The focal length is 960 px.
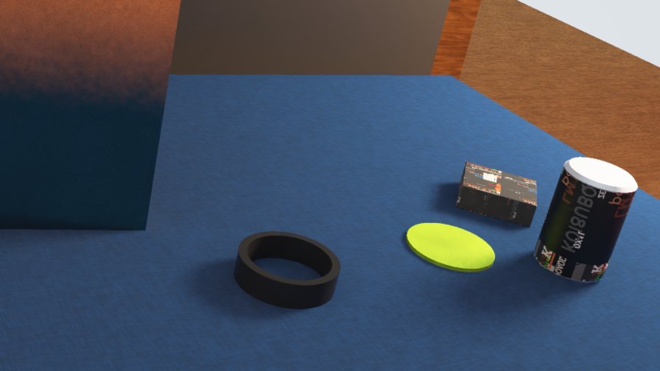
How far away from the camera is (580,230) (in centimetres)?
94.0

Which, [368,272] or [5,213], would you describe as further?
[368,272]

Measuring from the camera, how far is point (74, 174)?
823 millimetres

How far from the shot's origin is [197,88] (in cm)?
123.7

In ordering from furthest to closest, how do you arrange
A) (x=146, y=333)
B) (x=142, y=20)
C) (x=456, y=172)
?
(x=456, y=172) → (x=142, y=20) → (x=146, y=333)

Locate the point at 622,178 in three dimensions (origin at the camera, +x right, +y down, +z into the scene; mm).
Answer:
(289, -7, 947)

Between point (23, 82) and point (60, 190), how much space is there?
0.10 m

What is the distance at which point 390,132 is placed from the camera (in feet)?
4.08

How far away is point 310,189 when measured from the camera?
1.03 meters

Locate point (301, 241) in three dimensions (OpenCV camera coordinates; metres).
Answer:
(-0.026, 0.051, 0.872)

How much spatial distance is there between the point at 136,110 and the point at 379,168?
38.3 centimetres

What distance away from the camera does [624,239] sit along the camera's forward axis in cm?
109.1

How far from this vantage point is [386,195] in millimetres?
1060

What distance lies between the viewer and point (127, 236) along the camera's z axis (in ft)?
2.81

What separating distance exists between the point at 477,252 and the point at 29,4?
49.2 cm

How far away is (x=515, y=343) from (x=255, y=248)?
24.4cm

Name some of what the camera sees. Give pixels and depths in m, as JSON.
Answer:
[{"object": "can", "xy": [584, 219], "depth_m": 0.935}, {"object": "box", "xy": [497, 194], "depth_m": 1.058}, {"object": "coaster", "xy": [450, 247], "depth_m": 0.968}]

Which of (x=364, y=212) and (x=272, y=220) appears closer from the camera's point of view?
(x=272, y=220)
